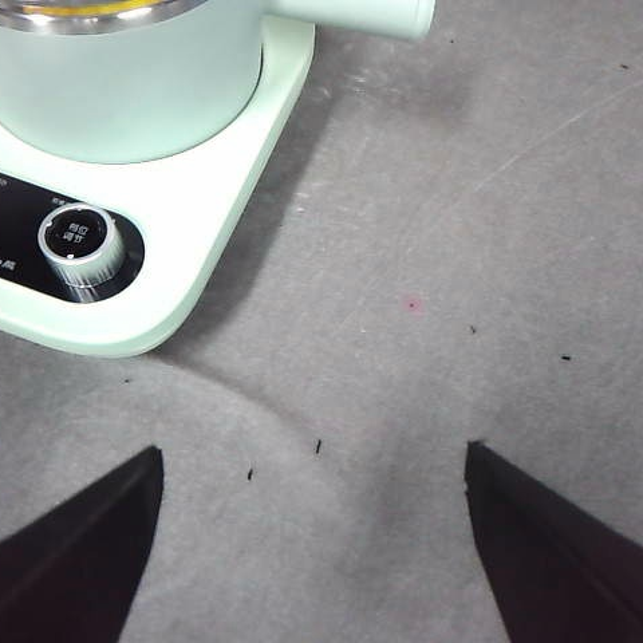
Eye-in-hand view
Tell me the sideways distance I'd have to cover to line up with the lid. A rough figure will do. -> Left 10 cm
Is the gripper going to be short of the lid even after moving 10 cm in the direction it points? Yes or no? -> Yes
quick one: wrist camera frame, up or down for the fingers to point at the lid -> Up
